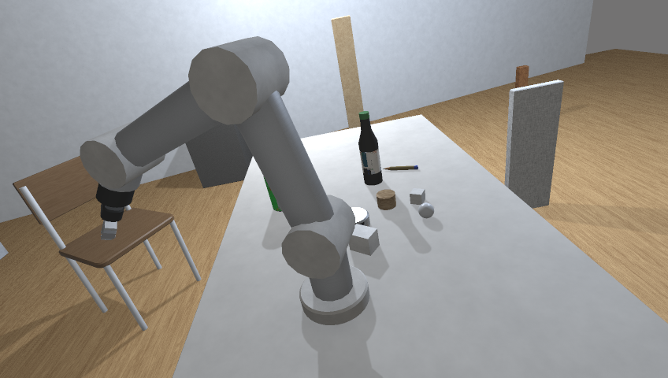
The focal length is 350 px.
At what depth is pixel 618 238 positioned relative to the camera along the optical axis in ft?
5.858

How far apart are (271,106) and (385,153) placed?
855mm

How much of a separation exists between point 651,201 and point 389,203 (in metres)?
1.976

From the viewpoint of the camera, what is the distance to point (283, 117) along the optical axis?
528mm

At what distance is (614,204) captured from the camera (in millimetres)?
2032

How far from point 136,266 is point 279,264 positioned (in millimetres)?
1974

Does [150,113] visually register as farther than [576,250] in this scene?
No

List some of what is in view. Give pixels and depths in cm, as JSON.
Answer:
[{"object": "bottle", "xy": [369, 152], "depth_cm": 105.5}, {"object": "block", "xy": [364, 239], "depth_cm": 79.0}, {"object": "cylinder", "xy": [386, 199], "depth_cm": 94.9}]

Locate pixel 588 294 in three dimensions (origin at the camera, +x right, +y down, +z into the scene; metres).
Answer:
(0.446, 0.184, 0.607)

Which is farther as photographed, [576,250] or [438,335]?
[576,250]

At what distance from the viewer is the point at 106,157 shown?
665 millimetres

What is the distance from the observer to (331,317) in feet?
2.077

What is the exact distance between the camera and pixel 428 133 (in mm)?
1422

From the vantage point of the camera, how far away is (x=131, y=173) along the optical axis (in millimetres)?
690

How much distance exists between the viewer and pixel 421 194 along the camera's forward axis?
0.940 m

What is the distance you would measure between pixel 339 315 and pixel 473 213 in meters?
0.455

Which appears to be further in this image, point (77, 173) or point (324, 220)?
point (77, 173)

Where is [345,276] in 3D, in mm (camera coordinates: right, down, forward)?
(21, 162, 644)
